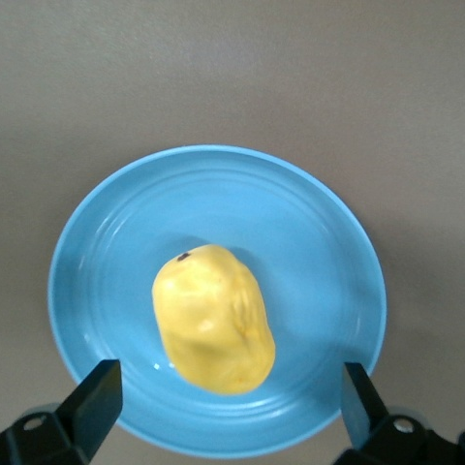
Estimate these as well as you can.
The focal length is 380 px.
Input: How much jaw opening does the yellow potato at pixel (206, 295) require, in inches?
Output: Something like 2.2 inches.
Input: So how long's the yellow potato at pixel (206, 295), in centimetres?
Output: 8.4 centimetres end to end.
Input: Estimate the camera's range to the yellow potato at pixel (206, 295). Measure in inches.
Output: It's roughly 7.4 inches from the lens.
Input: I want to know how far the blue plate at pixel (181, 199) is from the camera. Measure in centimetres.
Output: It's 22.1 centimetres away.
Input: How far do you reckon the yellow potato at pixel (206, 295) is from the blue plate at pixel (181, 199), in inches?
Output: Roughly 2.5 inches in a straight line.
